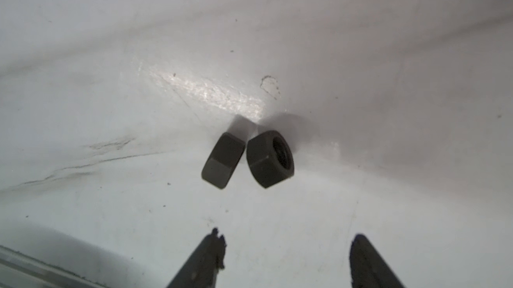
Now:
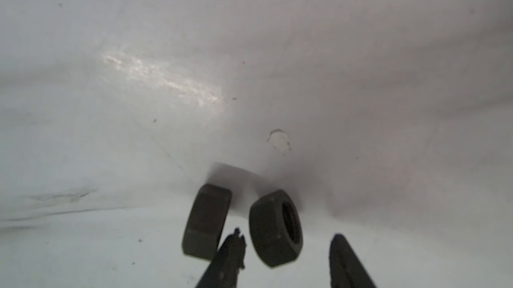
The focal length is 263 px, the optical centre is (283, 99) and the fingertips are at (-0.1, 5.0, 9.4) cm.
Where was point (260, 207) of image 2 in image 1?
[253, 140]
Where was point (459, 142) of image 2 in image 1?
[424, 78]
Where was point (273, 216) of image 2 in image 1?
[264, 144]
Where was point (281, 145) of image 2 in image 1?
[271, 89]
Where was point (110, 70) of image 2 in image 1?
[142, 36]
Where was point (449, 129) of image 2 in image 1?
[413, 65]
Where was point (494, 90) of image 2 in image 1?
[446, 25]
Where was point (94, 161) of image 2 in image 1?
[133, 112]
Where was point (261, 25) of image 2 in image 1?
out of view
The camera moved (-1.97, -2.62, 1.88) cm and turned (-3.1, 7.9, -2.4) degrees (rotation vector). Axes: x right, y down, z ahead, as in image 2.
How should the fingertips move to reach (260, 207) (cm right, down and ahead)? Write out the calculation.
Same point in image 1: (253, 140)
Lens distortion: small
Corrected for the turn = (253, 140) rotated by (3.1, -7.9, 2.4) degrees = (214, 124)
Disparity in y = 124 − 207 = -83 px
Pixels from centre = 124 − 99 = 25 px
Depth = (focal length × move down − pixels from centre × move ahead) ÷ disparity = (263 × (-2.62) − 25 × 1.88) ÷ (-83) = (-689.06 − 47) ÷ (-83) = -736.06 ÷ (-83) = 8.9 cm
Right of the camera ≈ -0.8 cm
Down from the camera ≈ 3.4 cm
From the fingertips = (right, down, depth) − fingertips = (-0.8, 3.4, 8.9) − (-0.1, 5.0, 9.4) = (-0.7, -1.6, -0.5) cm
Between the fingers? maybe
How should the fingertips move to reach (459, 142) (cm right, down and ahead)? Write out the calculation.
Same point in image 1: (424, 78)
Lens distortion: small
Corrected for the turn = (424, 78) rotated by (3.1, -7.9, 2.4) degrees = (382, 70)
Disparity in x = 382 − 459 = -77 px
Pixels from centre = 382 − 283 = 99 px
Depth = (focal length × move right − pixels from centre × move ahead) ÷ disparity = (263 × (-1.97) − 99 × 1.88) ÷ (-77) = (-518.11 − 186.12) ÷ (-77) = -704.23 ÷ (-77) = 9.1 cm
Right of the camera = (x − centre x) × depth ÷ focal length = (459 − 283) × 9.1 ÷ 263 = 6.1 cm
Down from the camera = (y − centre y) × depth ÷ focal length = (142 − 99) × 9.1 ÷ 263 = 1.5 cm
From the fingertips = (right, down, depth) − fingertips = (6.1, 1.5, 9.1) − (-0.1, 5.0, 9.4) = (6.2, -3.5, -0.3) cm
Between the fingers? no
